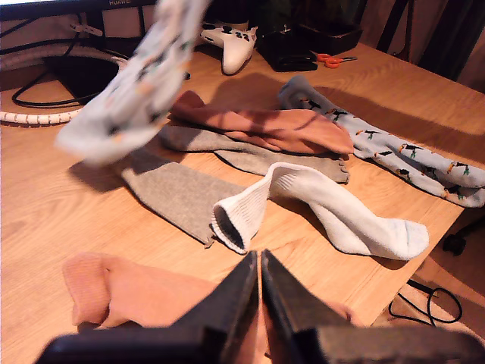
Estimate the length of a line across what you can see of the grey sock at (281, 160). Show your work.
Actual span ≈ 23.5 cm
Endpoints: (160, 139), (348, 173)
Span in pixels = sqrt((348 - 160)^2 + (173 - 139)^2) = 191 px
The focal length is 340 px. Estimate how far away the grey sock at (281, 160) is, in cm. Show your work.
Distance from the camera = focal length * actual span / span in pixels = 340 * 23.5 / 191 = 41.8 cm
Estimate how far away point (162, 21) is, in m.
0.298
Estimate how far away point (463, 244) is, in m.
1.347
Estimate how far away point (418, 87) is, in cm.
64.9
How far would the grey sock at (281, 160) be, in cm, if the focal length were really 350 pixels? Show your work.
Distance from the camera = focal length * actual span / span in pixels = 350 * 23.5 / 191 = 43.1 cm
